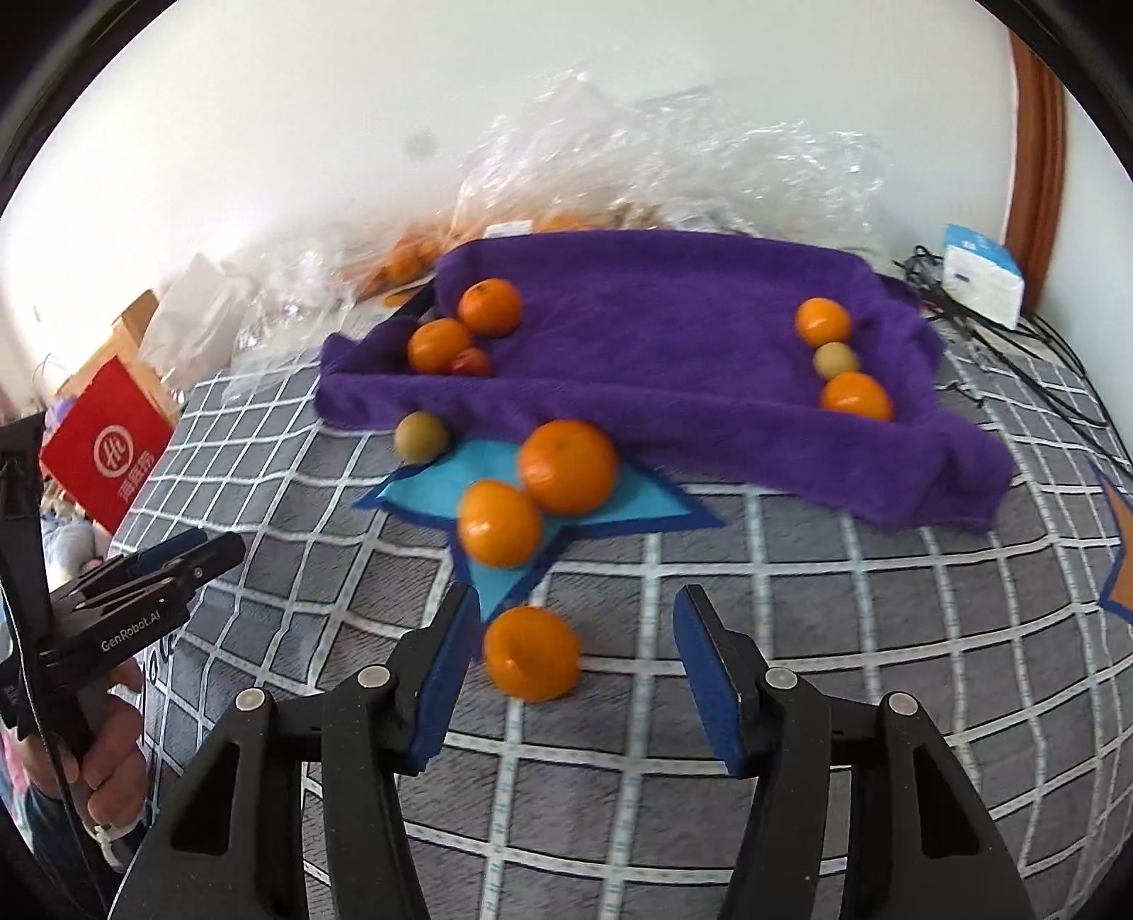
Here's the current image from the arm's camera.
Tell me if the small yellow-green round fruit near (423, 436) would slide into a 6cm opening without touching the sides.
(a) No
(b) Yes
b
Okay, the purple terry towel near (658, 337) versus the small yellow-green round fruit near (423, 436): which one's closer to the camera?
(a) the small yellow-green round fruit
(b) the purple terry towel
a
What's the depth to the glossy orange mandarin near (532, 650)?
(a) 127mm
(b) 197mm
a
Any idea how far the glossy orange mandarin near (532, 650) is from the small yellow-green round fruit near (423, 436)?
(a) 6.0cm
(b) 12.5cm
b
